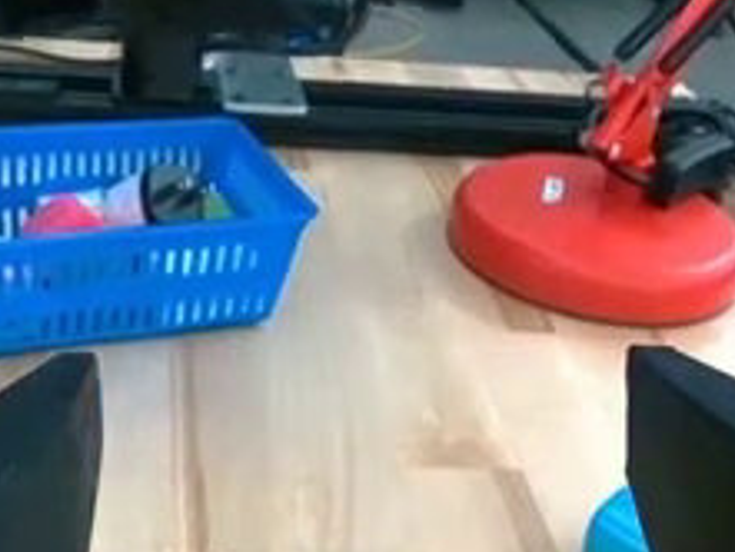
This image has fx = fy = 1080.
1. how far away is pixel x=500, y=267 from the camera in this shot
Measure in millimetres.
I'd estimate 525 mm.
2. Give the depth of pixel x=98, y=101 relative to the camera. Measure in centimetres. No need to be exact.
Pixel x=98, y=101 sits about 62 cm away.
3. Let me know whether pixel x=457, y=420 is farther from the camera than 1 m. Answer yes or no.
no
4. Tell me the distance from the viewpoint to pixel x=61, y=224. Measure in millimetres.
Approximately 454 mm.
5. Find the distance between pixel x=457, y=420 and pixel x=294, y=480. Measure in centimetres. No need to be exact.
8 cm
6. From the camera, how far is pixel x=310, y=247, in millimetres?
The camera is 540 mm from pixel x=310, y=247.
